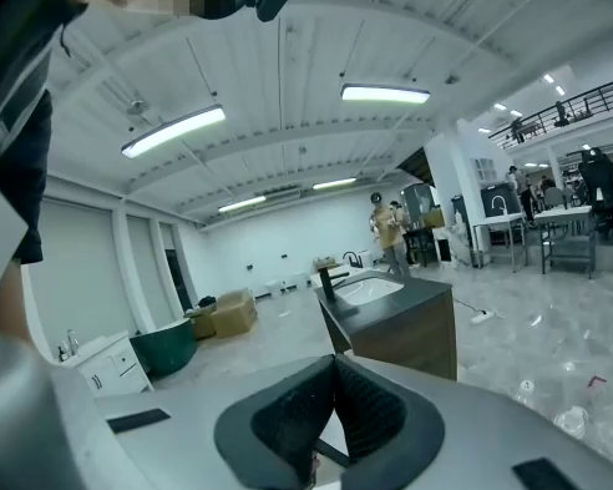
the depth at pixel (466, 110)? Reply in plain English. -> Its depth is about 2.12 meters.
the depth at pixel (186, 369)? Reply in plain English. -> Its depth is about 2.06 meters.
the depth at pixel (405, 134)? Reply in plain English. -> Its depth is about 3.40 meters.
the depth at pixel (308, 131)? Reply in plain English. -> Its depth is about 2.78 meters.
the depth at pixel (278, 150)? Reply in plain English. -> Its depth is about 3.34 meters.
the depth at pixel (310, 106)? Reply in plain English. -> Its depth is about 2.32 meters.
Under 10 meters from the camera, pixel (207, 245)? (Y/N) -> Y
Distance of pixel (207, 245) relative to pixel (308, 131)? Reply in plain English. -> That's roughly 4.32 meters.
